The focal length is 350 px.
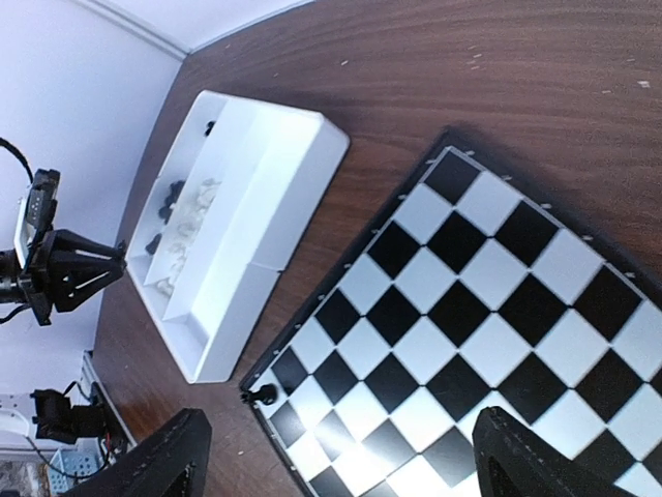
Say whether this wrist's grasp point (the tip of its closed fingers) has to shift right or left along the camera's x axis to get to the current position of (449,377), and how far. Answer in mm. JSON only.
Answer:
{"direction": "right", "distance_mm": 66}

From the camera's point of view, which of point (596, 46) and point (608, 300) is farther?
point (596, 46)

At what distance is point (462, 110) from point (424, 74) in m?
0.056

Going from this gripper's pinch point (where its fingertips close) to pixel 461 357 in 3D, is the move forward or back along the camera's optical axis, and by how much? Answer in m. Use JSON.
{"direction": "forward", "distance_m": 0.100}

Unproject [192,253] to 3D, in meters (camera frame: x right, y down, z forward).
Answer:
(-0.154, 0.008, 0.356)

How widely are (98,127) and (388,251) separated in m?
0.678

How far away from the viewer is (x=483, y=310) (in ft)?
0.628

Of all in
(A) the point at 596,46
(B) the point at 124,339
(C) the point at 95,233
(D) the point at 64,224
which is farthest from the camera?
(C) the point at 95,233

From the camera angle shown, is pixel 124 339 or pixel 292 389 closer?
pixel 292 389

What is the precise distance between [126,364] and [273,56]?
20.63 inches

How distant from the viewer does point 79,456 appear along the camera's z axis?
0.504m

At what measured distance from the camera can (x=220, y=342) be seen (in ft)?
0.976

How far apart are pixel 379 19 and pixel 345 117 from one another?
0.129 metres

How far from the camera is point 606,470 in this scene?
123 mm

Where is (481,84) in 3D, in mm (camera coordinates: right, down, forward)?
(113, -126, 239)

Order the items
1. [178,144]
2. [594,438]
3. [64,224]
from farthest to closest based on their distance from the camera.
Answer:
[64,224]
[178,144]
[594,438]

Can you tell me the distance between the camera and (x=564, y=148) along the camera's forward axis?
193 mm

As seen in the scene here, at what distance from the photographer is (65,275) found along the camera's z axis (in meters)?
0.274

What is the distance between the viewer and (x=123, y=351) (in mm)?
499

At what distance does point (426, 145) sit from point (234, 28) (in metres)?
0.526

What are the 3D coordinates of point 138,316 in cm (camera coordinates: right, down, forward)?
(-30.9, 10.9, 48.2)

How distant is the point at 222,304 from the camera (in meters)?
0.352

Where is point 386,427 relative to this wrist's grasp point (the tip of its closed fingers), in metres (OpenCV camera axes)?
(0.031, 0.064, 0.116)

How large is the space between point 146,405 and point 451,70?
55.5 cm

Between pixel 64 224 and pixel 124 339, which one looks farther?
pixel 64 224

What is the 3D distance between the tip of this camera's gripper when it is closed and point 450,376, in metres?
0.123

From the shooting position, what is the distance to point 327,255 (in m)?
0.290
